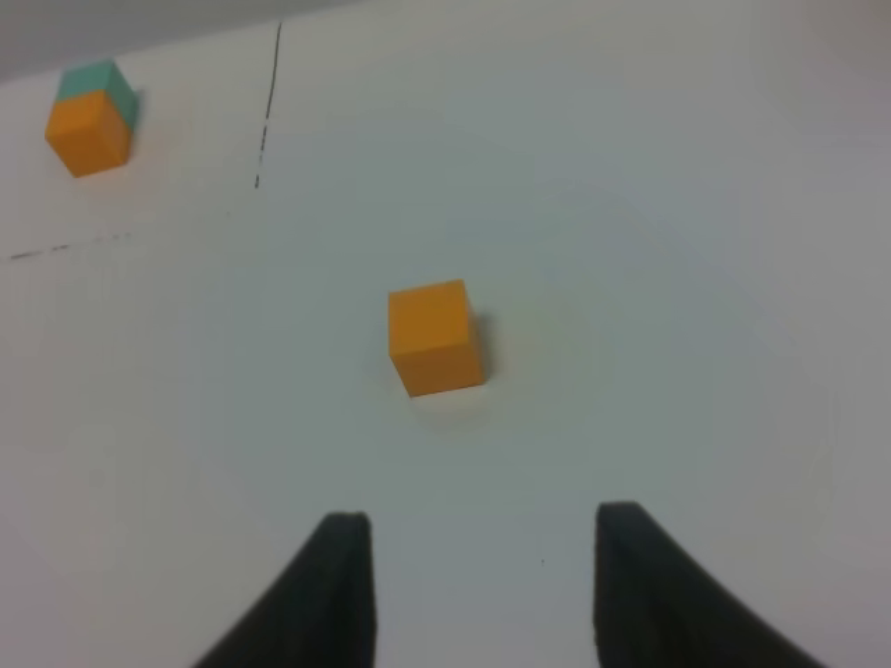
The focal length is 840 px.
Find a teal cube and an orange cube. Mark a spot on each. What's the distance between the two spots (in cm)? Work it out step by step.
Teal cube: pixel (103, 75), depth ≈ 62.7 cm
Orange cube: pixel (435, 341), depth ≈ 40.8 cm
Difference across the image ≈ 31.5 cm
Depth difference = 62.7 - 40.8 = 21.9 cm
Total distance = √(difference across the image² + depth difference²) = √(31.5² + 21.9²) = 38.4 cm
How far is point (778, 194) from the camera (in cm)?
46.3
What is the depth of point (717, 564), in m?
0.353
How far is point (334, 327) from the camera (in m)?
0.480
